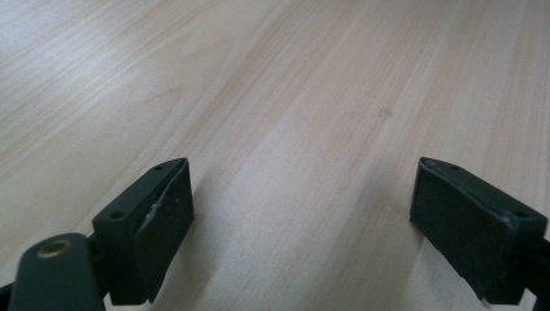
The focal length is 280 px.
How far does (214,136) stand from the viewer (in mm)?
120

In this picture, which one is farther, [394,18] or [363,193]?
[394,18]

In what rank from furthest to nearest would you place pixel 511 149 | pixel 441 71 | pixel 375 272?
pixel 441 71 → pixel 511 149 → pixel 375 272

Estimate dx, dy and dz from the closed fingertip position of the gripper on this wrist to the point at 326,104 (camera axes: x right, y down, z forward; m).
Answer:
(0.014, -0.031, 0.015)

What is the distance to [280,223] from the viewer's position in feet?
0.34

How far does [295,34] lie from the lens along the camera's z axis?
151 mm

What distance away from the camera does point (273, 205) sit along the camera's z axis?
10.5 cm

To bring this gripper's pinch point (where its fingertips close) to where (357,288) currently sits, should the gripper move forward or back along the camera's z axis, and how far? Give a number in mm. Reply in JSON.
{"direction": "back", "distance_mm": 22}

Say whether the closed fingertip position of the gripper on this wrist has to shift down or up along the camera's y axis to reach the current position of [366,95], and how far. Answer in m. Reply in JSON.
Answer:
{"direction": "up", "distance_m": 0.036}

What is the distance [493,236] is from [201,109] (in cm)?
11.1

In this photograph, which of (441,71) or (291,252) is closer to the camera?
(291,252)

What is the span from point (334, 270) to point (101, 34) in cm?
16.4

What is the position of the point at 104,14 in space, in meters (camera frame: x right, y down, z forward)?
(-0.097, -0.080, 0.159)

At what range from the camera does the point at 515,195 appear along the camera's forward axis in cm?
10.7

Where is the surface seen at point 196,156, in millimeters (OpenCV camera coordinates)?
(-32, 0, 115)

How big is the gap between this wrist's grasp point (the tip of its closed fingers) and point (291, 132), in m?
0.02

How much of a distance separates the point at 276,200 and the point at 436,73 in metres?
0.10

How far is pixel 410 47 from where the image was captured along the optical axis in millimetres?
147

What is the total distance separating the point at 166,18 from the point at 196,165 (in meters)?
0.10

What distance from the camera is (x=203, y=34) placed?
151 mm

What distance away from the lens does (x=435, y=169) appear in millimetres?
81

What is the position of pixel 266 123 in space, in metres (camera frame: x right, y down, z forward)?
(-0.004, -0.014, 0.123)

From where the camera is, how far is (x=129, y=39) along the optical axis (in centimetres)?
14.9

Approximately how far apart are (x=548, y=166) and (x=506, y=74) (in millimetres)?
51

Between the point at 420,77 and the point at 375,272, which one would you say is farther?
the point at 420,77

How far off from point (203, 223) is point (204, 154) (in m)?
0.03

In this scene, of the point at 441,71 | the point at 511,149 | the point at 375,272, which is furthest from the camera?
the point at 441,71
